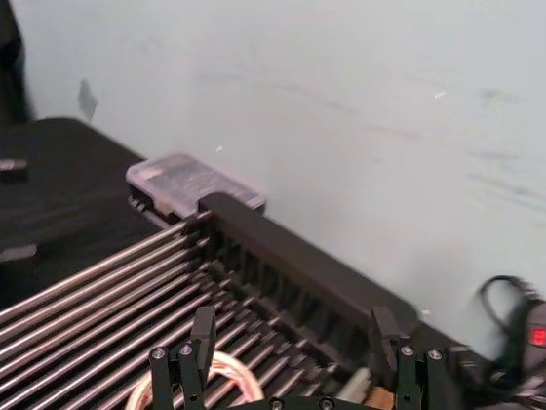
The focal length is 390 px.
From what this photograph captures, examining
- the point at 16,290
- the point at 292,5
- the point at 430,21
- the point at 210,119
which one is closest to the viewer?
the point at 430,21

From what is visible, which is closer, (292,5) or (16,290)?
(292,5)

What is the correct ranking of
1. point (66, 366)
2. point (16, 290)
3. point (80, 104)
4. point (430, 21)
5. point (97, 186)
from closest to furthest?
point (430, 21) → point (66, 366) → point (16, 290) → point (97, 186) → point (80, 104)

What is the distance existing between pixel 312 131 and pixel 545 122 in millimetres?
190

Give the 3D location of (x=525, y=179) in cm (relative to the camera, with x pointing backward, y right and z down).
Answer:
(-25.9, 17.4, -1.8)

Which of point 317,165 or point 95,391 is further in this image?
point 317,165

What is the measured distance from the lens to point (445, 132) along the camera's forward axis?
285mm

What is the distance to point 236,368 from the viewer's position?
28.5 cm

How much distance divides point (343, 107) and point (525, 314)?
21.5 centimetres

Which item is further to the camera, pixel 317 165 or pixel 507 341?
pixel 317 165

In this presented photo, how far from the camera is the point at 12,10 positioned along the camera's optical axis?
2.496 ft

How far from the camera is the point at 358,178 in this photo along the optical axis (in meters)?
0.35

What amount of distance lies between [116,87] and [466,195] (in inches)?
20.84

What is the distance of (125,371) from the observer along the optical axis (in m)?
0.29

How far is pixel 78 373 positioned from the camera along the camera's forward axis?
295mm

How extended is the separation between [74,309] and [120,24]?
0.41 meters

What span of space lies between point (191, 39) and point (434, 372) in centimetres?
41.9

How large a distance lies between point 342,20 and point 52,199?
416 mm

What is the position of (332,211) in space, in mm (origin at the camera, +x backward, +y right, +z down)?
(-392, 61, 6)

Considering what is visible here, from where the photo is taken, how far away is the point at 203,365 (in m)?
0.15

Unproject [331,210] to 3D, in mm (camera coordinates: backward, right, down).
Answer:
(-393, 60, 5)

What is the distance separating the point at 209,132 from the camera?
483 millimetres

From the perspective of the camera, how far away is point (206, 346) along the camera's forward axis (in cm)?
15.9
